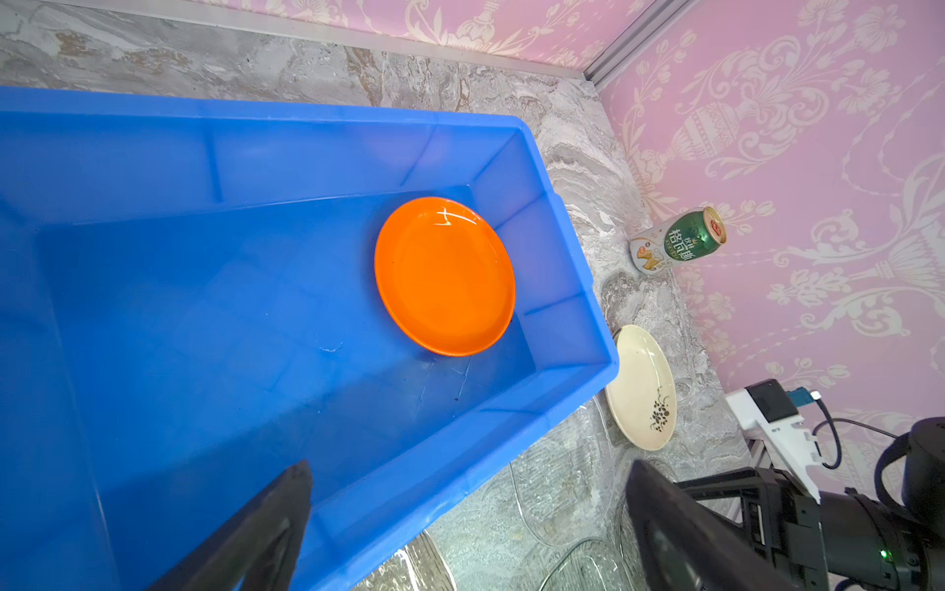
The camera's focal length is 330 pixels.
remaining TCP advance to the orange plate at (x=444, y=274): 0.237 metres.
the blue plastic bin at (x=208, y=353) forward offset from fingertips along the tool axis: 0.120 metres.
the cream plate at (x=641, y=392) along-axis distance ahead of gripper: 0.288 metres.
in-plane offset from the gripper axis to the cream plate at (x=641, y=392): Right by 0.245 metres, down by 0.239 metres.
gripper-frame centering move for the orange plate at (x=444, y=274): Left by 0.020 metres, down by 0.045 metres.
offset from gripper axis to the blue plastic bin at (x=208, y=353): Left by 0.171 metres, down by 0.047 metres.
